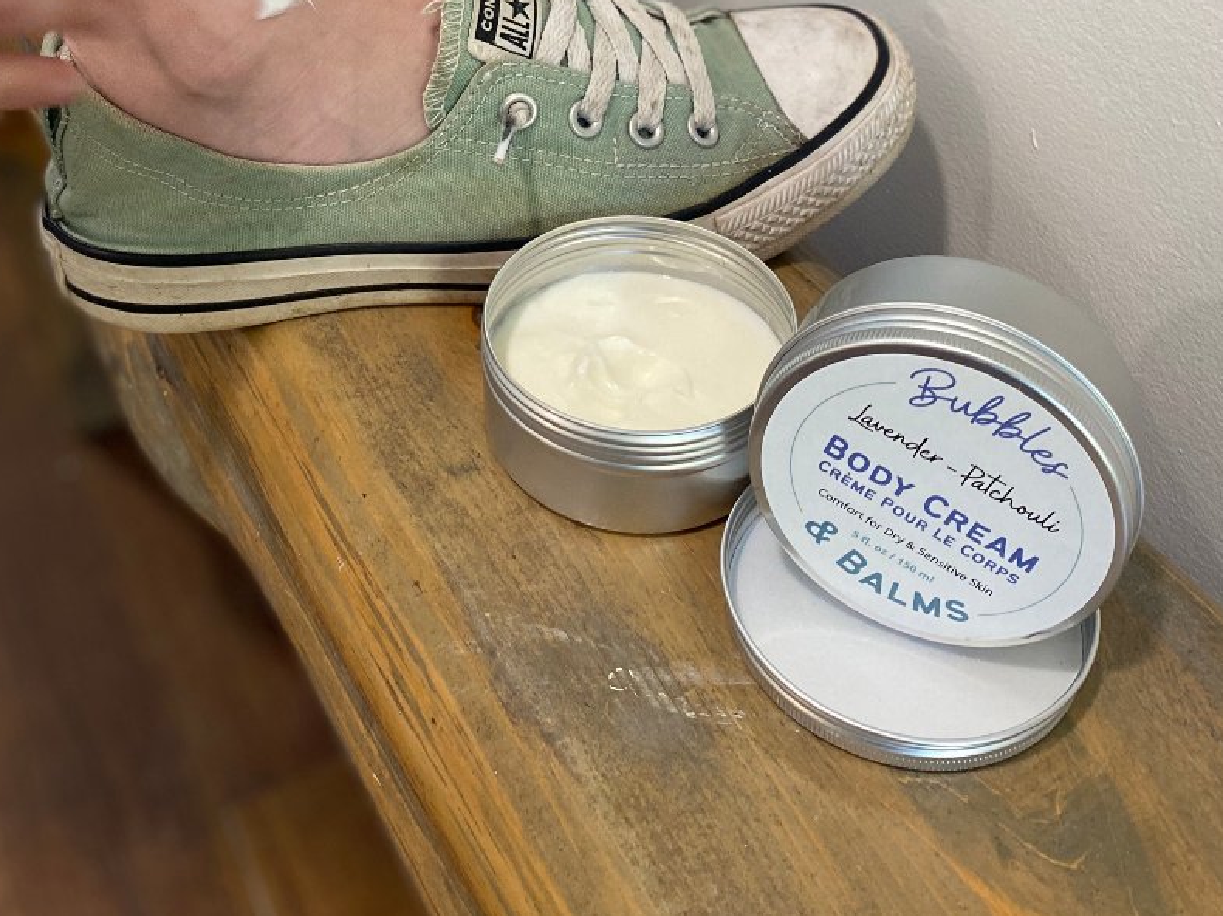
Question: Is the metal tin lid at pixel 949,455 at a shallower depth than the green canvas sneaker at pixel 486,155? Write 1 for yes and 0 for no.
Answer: 1

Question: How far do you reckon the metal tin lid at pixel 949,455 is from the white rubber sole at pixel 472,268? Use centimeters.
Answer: 16.2

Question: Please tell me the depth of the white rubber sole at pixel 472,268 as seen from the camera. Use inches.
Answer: 23.4

